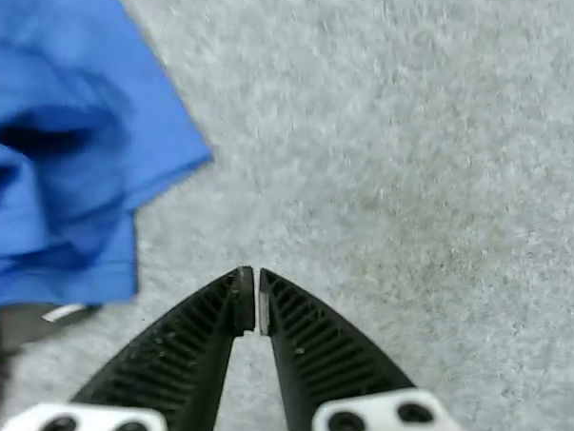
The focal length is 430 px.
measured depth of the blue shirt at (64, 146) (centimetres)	22.3
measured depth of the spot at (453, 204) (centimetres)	25.1
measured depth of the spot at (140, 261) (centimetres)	22.6
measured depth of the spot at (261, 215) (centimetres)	23.6
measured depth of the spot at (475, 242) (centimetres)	25.1
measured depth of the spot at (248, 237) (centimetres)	23.4
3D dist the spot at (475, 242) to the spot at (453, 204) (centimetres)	2.5
